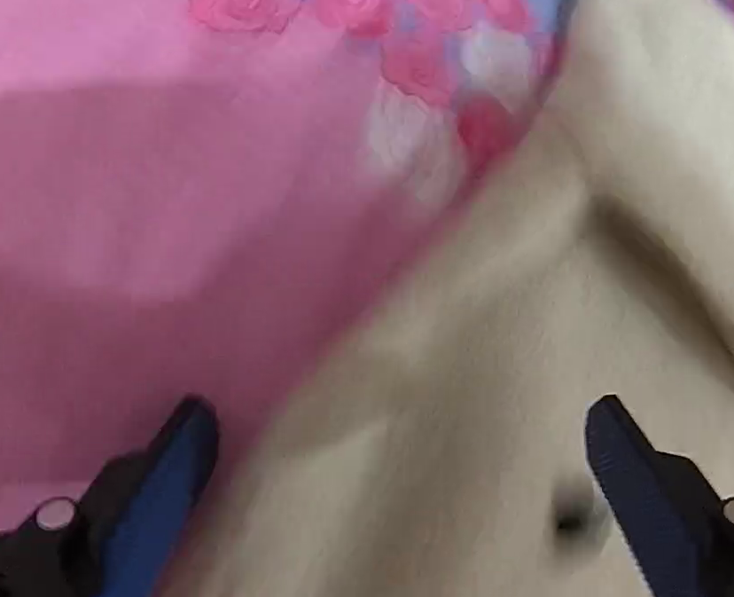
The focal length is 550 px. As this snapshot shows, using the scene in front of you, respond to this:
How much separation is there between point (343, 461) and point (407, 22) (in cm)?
14.1

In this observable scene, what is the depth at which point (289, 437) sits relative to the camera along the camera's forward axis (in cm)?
12.2

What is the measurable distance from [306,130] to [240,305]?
0.053 metres

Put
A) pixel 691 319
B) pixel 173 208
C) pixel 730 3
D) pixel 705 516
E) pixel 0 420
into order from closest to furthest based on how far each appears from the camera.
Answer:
pixel 705 516 → pixel 0 420 → pixel 173 208 → pixel 691 319 → pixel 730 3

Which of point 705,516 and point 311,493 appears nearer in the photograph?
point 705,516

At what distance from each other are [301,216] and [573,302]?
9.0cm

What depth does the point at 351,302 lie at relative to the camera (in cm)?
14.3

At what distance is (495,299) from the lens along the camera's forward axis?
154mm

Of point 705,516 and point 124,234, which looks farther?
point 124,234

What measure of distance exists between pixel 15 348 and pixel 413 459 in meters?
0.100

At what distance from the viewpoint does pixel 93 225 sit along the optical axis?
12.1 cm

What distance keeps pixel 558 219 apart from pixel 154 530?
0.143 metres

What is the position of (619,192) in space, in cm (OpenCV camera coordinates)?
(8.8, -3.6, 17.4)

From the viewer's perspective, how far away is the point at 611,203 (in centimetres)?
17.5

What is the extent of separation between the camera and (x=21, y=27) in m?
0.121

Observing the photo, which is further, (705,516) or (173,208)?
(173,208)

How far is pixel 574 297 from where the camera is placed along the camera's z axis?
0.168m

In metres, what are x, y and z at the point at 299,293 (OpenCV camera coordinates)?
(-0.017, -0.001, 0.138)

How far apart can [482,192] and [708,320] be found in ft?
0.393

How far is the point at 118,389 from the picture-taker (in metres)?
0.116

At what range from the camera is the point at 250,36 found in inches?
5.80

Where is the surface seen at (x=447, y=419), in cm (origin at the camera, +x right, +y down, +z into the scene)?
(2.1, 3.1, 13.9)

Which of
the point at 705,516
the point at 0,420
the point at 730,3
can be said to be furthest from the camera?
the point at 730,3
